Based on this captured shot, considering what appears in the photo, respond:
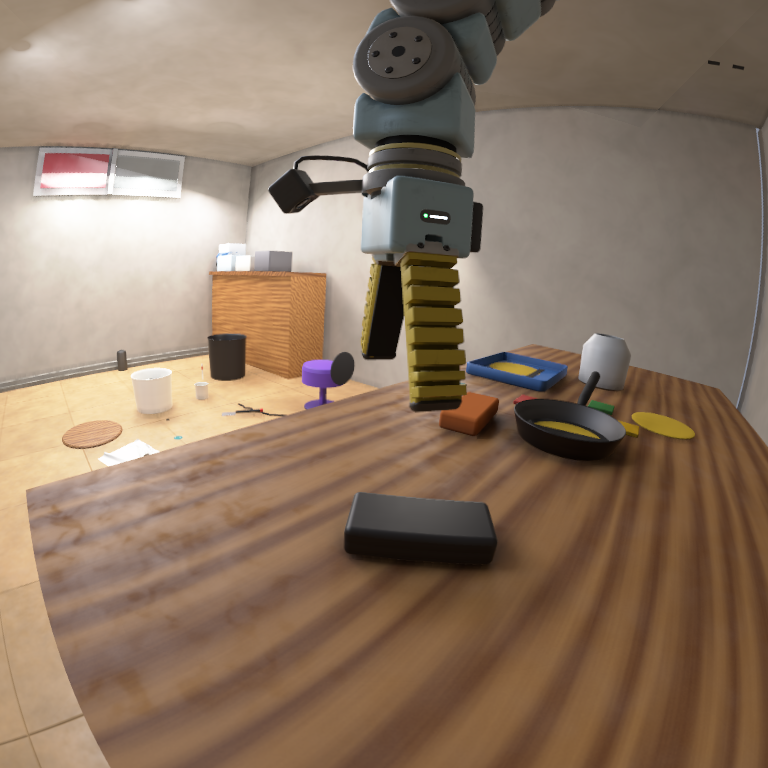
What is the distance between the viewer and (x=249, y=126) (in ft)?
9.047

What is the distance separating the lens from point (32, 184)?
2.151 m

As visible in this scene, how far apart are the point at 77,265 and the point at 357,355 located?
306.9 centimetres

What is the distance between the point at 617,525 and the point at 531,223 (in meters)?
2.453

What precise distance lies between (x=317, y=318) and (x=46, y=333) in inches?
112.91

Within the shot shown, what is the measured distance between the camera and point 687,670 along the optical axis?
0.143 metres

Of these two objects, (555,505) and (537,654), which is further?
(555,505)

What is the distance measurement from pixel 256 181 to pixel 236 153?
578 mm

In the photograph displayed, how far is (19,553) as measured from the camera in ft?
2.908

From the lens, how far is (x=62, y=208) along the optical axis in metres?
2.501

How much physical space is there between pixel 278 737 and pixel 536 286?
8.623 ft

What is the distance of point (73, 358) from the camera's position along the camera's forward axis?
301.0 centimetres

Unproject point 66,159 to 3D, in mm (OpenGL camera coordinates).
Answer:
(-3085, 2181, -2298)

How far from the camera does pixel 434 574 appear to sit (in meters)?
0.262

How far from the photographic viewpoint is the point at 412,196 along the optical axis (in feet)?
0.646

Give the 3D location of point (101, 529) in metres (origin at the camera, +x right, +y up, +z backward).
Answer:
(-0.246, -0.127, -0.250)

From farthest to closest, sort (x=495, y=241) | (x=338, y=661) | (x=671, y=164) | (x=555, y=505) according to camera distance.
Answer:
(x=495, y=241) → (x=671, y=164) → (x=555, y=505) → (x=338, y=661)

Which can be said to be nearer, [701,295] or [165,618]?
[165,618]

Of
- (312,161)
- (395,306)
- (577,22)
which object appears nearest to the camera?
(395,306)

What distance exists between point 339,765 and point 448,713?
0.215 feet

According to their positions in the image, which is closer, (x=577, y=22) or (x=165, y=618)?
(x=165, y=618)

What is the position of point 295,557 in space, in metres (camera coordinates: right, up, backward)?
(-0.069, -0.135, -0.269)

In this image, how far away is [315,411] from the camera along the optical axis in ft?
1.894
